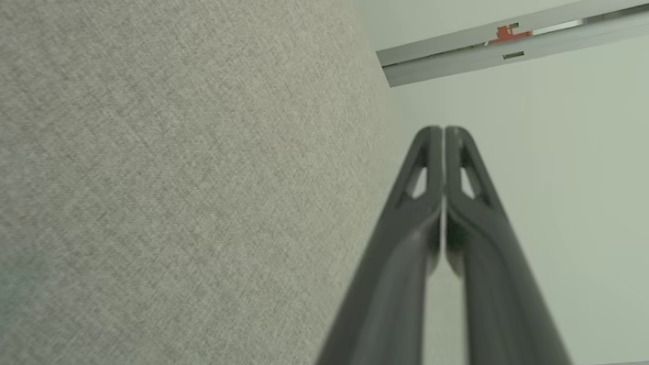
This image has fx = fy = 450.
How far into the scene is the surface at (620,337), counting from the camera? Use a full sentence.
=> From where the picture was taken, the surface at (620,337) is about 1058 mm away.
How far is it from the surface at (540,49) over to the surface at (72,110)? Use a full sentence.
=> The actual distance between the surface at (540,49) and the surface at (72,110) is close to 692 mm.
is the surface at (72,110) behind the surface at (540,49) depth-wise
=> nope
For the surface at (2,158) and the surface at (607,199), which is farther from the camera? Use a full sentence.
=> As for the surface at (2,158) and the surface at (607,199), the farther away is the surface at (607,199).
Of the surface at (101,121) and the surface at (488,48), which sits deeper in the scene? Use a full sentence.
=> Measured from the camera, the farther of the surface at (101,121) and the surface at (488,48) is the surface at (488,48).
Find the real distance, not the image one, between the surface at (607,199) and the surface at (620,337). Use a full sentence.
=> The surface at (620,337) lies at a distance from the surface at (607,199) of about 474 mm.
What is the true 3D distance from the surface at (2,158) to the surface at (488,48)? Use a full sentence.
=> The distance of the surface at (2,158) from the surface at (488,48) is about 694 mm.
